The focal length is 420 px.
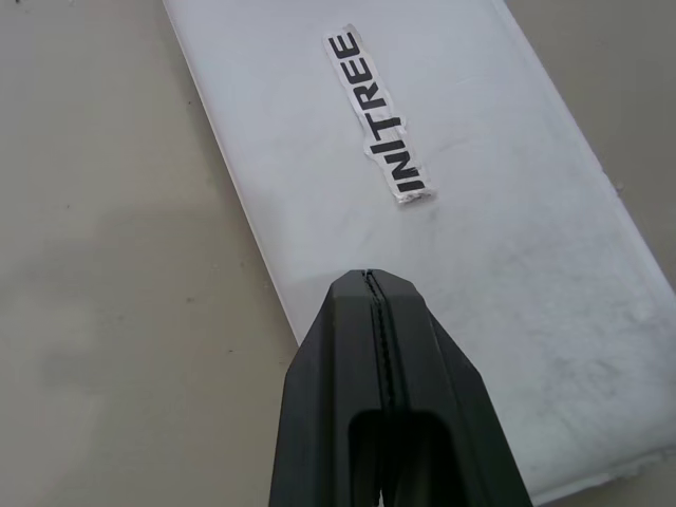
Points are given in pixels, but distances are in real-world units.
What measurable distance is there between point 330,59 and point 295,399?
102 mm

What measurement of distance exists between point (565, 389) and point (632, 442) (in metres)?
0.018

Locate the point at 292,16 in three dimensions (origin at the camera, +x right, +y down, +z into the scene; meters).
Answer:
(-0.014, -0.074, 0.126)

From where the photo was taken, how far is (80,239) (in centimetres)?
13.1

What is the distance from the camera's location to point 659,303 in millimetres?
103

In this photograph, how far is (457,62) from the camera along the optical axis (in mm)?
123

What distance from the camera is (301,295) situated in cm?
10.9

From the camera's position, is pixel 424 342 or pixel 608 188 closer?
pixel 424 342

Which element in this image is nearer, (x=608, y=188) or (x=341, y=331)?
(x=341, y=331)

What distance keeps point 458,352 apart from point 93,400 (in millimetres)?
106

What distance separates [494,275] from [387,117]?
0.176 ft

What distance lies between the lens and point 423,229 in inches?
4.42

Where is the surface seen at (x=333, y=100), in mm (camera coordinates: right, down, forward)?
(-1, -46, 122)

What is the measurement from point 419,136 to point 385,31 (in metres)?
0.037

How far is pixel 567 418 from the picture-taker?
10.0cm

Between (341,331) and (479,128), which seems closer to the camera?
(341,331)

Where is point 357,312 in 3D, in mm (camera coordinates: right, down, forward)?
(4, 10, 72)

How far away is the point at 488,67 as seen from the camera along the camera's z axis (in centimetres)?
12.3

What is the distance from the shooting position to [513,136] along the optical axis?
11.7 cm

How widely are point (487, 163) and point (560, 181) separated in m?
0.020

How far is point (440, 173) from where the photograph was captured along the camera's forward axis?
116mm
